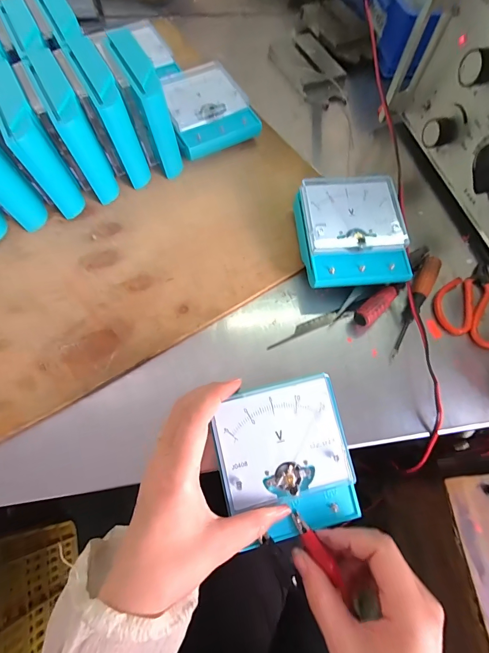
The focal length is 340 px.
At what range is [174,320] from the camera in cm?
33.2

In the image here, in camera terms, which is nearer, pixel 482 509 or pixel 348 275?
pixel 348 275

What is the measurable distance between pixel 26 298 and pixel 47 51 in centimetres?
25.1

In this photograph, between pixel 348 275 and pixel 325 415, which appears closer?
pixel 325 415

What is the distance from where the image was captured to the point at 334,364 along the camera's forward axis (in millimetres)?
327

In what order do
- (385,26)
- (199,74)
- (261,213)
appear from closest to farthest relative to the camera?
(261,213) → (199,74) → (385,26)

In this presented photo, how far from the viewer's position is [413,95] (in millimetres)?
443

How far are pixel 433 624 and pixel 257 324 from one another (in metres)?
0.25

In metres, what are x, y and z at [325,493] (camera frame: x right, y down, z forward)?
(0.063, 0.130, 0.262)

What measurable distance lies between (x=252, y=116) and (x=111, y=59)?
160 mm

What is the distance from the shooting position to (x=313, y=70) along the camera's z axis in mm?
496

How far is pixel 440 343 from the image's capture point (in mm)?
344

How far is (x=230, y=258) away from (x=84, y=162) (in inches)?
6.85

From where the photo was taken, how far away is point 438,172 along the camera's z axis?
43.0cm

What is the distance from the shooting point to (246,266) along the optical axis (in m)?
0.36

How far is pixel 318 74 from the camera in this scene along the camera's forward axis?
0.49 meters

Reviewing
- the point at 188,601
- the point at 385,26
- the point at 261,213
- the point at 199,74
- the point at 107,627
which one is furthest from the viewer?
the point at 385,26

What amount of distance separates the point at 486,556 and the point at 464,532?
0.03 meters

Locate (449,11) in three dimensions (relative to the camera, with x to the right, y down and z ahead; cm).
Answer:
(22.4, -34.5, 36.9)

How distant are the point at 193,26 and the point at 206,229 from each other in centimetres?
44.5

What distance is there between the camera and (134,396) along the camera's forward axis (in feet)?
0.98

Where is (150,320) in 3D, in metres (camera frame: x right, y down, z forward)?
(-0.092, -0.006, 0.330)

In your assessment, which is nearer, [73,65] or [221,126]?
[73,65]
